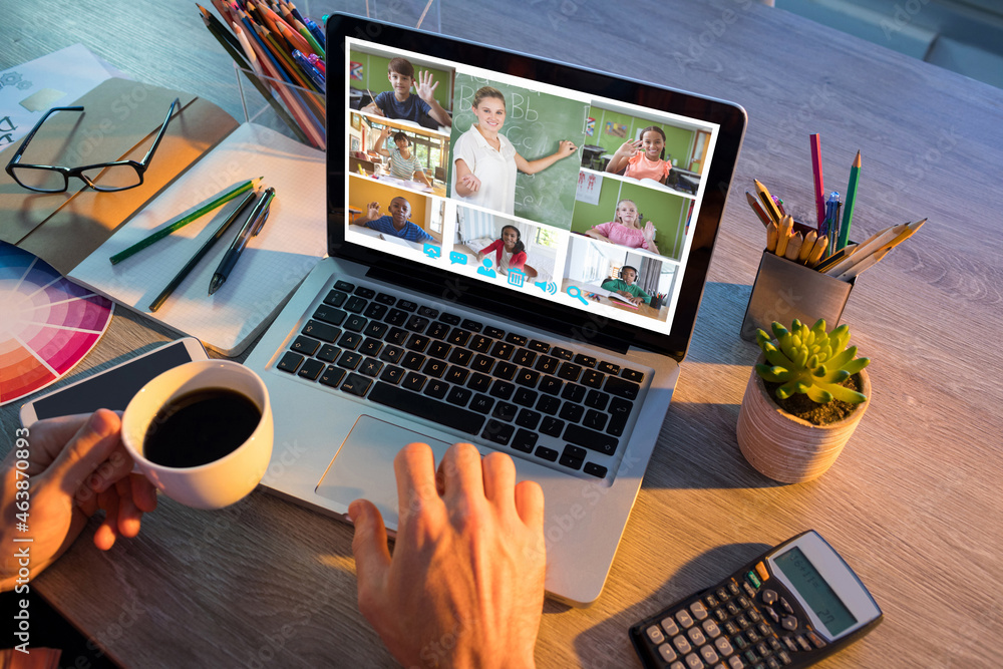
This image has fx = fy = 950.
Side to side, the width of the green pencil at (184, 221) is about 0.3 inches.
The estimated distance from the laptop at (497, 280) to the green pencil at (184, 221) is 11.5 inches.
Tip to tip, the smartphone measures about 5.7 inches.
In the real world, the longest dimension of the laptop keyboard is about 10.0 inches.
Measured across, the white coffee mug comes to 3.6 inches.
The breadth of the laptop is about 14.4 inches.
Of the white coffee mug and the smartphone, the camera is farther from the smartphone.
